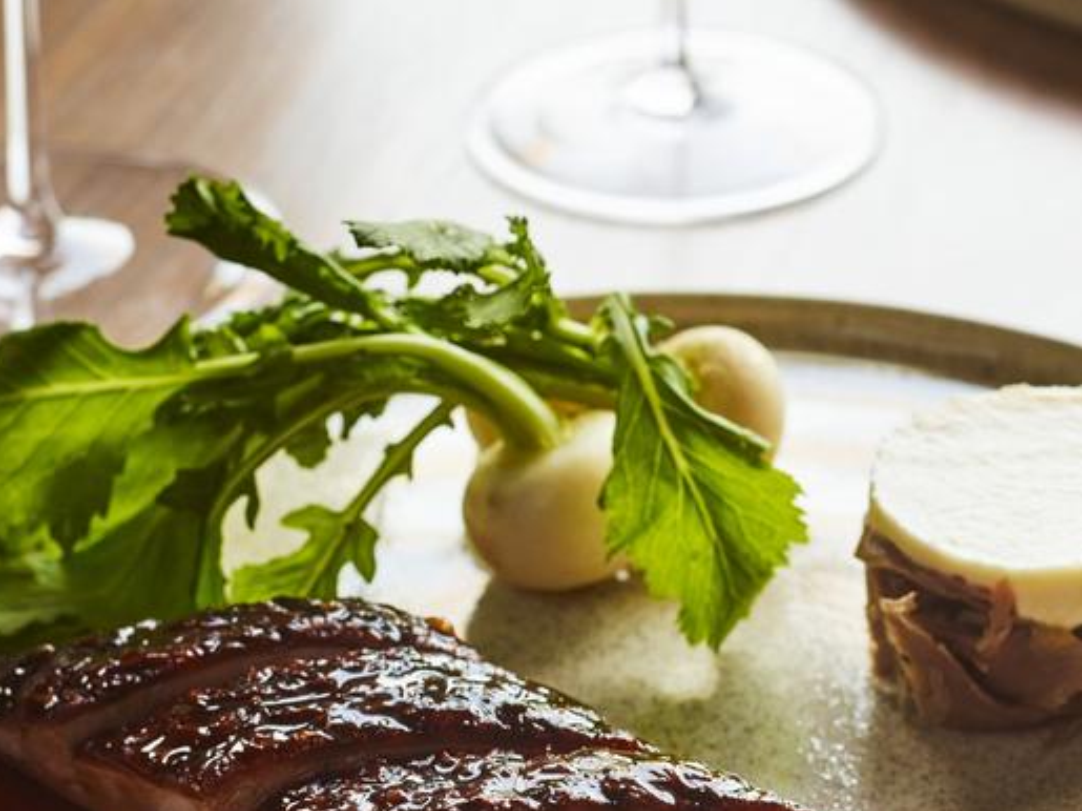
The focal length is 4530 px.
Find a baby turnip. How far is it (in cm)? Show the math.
Position in the image: (545, 509)
Opposite edges: (515, 585), (587, 410)
Span in the image = sqrt((587 - 515)^2 + (585 - 410)^2) = 189 px
Actual span ≈ 3.0 cm
Depth = focal length * actual span / span in the image = 4530 * 3.0 / 189 = 71.9 cm
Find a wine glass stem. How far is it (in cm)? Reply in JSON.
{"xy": [22, 9], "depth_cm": 81.6}
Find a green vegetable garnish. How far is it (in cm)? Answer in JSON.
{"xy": [295, 379], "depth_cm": 69.9}
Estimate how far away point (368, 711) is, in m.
0.643
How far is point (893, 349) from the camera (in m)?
0.765
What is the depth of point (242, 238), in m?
0.693
